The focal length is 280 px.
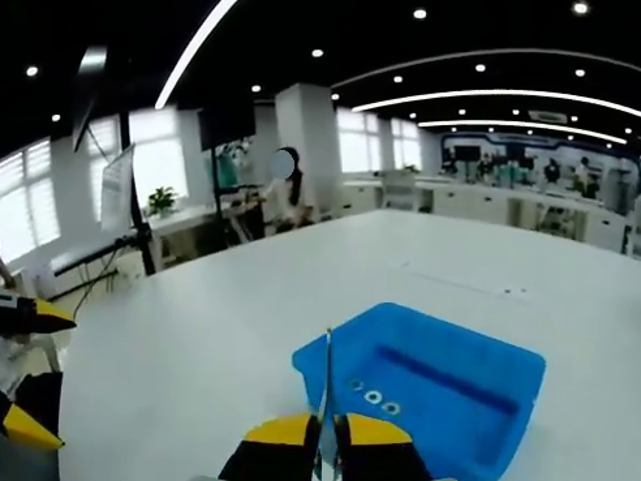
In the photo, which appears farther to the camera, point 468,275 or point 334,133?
point 334,133

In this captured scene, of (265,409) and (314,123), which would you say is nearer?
(265,409)

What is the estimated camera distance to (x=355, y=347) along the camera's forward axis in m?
0.234

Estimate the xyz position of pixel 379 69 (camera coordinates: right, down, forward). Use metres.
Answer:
(0.854, -2.609, 3.525)

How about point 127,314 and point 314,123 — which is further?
point 314,123

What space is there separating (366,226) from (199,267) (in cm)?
51.0

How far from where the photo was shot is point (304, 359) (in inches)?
7.56

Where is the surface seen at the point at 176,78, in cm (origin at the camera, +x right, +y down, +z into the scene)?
(-176.6, -210.4, 269.2)

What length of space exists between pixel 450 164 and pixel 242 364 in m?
5.730

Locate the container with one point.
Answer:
[452,396]

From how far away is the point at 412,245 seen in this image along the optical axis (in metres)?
0.624

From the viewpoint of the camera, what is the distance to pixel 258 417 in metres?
0.190

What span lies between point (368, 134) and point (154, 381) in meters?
5.943

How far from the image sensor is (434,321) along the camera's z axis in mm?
219

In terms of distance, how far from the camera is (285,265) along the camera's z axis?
1.854 feet

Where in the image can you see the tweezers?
(330, 372)

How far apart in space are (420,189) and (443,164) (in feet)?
9.827

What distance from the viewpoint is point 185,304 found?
0.422 metres

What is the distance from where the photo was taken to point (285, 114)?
4153 mm
